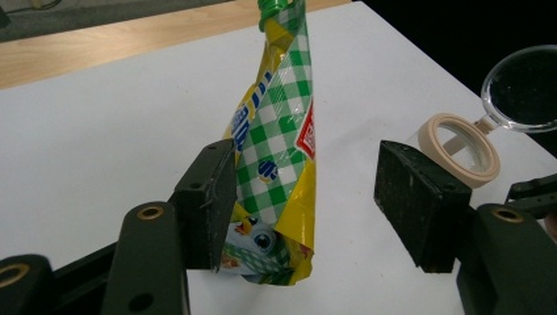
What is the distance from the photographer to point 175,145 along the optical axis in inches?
11.36

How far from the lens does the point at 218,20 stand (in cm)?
45.1

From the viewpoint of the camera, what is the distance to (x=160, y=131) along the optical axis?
29.3 cm

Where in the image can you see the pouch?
(279, 151)

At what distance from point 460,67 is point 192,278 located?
781 millimetres

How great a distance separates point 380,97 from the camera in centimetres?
42.9

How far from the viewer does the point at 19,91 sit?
27.5 centimetres

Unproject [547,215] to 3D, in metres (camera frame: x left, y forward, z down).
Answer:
(-0.255, 0.267, 0.056)

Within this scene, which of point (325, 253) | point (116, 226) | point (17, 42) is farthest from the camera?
point (17, 42)

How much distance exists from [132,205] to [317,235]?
0.173 m

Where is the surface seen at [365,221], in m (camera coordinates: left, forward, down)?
(-0.095, 0.304, 0.069)

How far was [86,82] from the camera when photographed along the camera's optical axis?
300 millimetres

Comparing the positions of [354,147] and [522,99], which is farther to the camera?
[354,147]

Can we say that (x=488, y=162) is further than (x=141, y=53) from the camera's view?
No

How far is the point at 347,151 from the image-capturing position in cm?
35.1

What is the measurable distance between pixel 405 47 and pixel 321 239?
16.96 inches

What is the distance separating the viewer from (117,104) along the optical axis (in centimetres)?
29.6

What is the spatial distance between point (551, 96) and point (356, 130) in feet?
0.618
